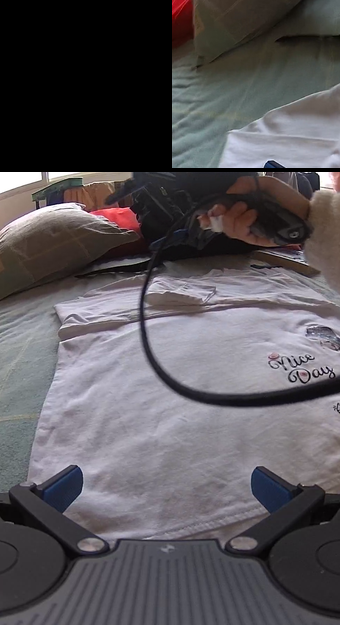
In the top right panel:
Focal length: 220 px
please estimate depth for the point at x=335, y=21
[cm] It's about 34.9cm away.
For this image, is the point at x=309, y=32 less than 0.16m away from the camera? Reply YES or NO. NO
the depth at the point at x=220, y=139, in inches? 13.7in, roughly.
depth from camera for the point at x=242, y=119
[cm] The depth is 34.9cm.
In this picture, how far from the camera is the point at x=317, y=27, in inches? I'd say 14.5in.
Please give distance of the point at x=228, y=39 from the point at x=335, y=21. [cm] About 25.1cm.
